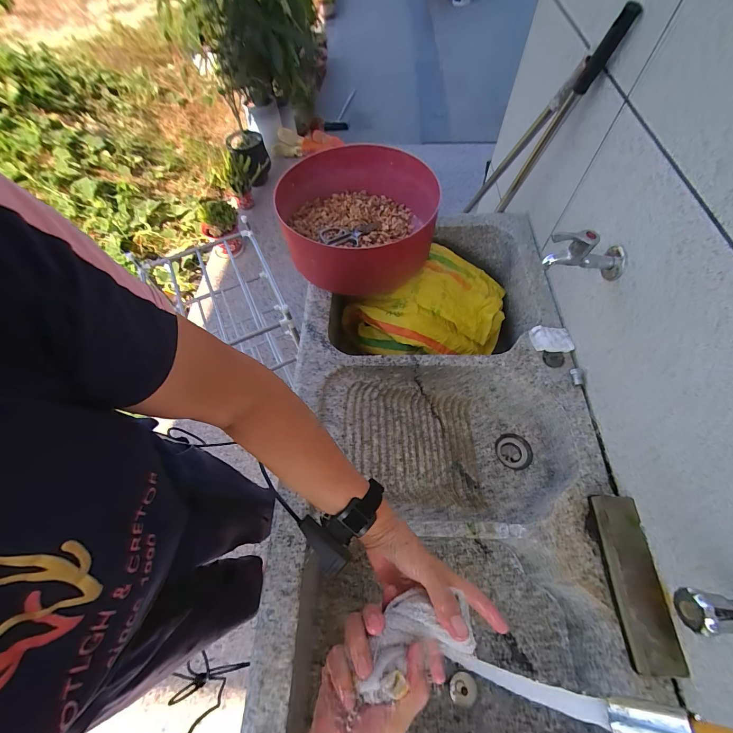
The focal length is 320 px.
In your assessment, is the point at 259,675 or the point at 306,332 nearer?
the point at 259,675

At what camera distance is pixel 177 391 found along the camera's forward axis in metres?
0.255

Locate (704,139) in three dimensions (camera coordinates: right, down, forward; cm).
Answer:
(40.5, -27.2, 38.8)

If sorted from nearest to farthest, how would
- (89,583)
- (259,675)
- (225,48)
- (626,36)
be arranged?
(89,583) → (259,675) → (626,36) → (225,48)

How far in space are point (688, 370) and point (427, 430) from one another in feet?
1.254

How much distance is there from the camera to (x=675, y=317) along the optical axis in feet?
1.369

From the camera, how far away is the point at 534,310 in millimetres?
693

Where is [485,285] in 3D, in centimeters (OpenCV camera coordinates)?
(29.1, -19.7, 78.9)

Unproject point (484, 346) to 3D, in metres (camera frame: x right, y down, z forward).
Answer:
(0.280, -0.047, 0.766)

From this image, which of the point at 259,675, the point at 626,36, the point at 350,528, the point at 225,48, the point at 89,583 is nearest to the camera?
the point at 89,583

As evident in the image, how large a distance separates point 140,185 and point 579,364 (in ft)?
8.683

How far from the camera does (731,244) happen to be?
0.352m

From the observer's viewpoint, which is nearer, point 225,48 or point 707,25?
point 707,25

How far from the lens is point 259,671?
16.66 inches

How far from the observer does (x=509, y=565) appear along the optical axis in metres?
0.620

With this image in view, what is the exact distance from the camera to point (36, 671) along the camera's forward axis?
0.608 feet

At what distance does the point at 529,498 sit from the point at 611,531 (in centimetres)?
13.5

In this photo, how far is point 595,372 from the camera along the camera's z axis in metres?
0.565

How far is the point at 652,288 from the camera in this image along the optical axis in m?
0.453

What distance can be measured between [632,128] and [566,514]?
0.611m

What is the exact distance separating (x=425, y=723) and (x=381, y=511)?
0.457 metres

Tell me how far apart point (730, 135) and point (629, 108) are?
21.7cm

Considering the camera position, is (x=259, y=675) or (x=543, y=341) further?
(x=543, y=341)
